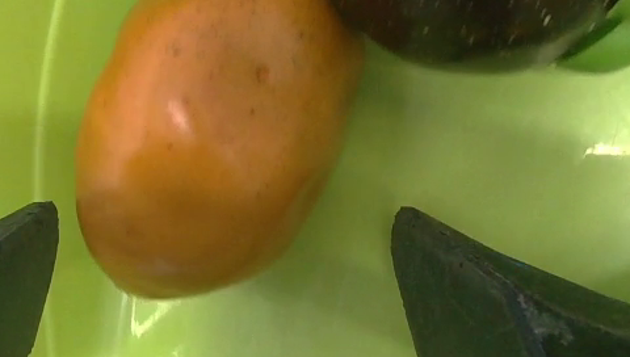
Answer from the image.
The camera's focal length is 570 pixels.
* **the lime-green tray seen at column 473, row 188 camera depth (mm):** 153
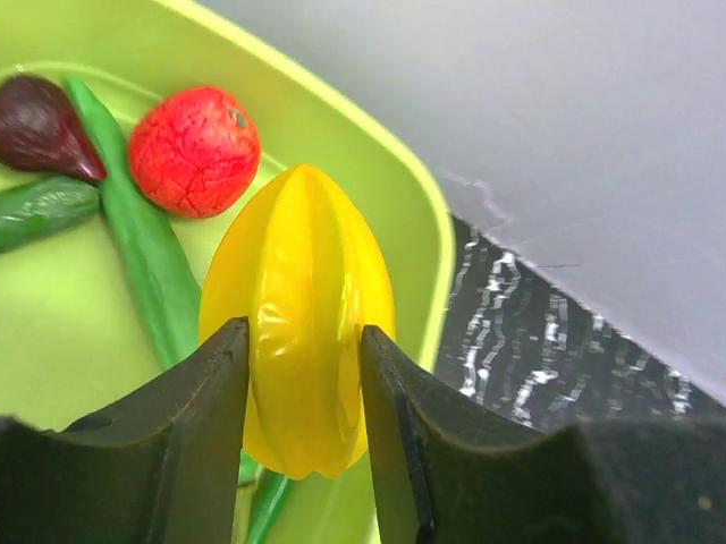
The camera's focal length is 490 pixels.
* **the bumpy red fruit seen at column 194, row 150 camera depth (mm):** 234
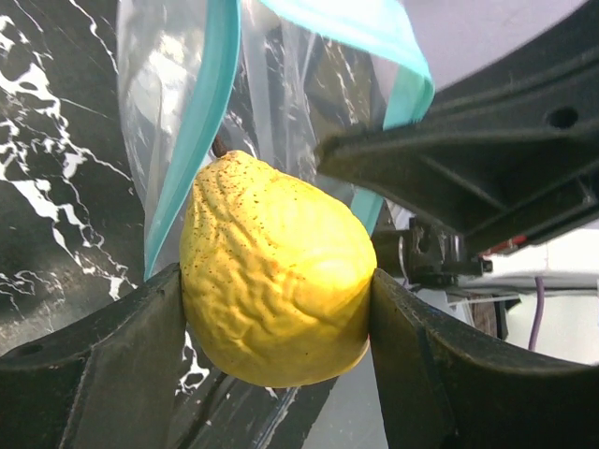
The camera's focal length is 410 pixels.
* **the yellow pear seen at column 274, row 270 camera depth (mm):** 115
